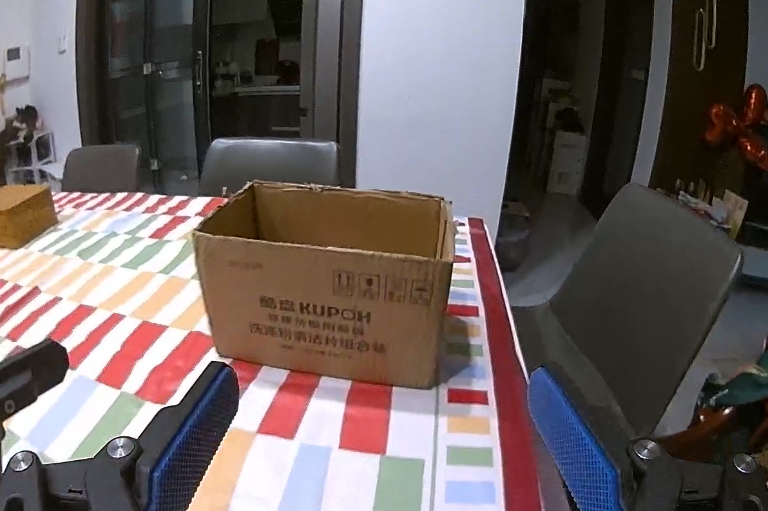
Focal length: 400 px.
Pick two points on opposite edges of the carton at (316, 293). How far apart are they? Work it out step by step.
True size ≈ 20.1 cm
Edges: (307, 371), (330, 187)
Size in pixels = √((330 − 307)² + (371 − 187)²) = 185 px
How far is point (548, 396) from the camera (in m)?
0.099
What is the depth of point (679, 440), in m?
0.343
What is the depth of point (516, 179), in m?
3.639
